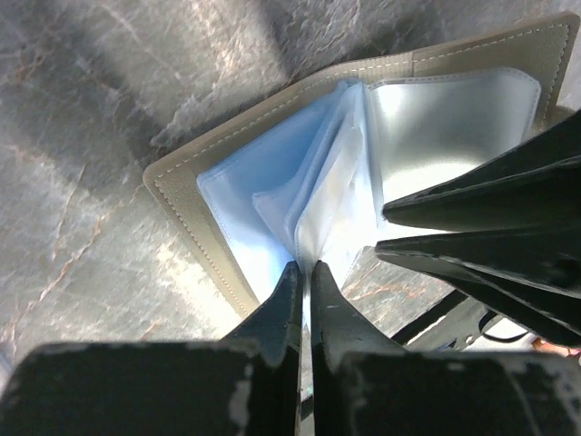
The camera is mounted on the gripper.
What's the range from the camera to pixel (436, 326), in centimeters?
~34.4 centimeters
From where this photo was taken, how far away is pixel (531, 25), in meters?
~0.156 meters
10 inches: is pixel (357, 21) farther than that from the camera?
no
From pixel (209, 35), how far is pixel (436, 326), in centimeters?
~31.5 centimeters
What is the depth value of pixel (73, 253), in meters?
~0.136 meters
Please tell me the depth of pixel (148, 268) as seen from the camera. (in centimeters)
~15.5 centimeters
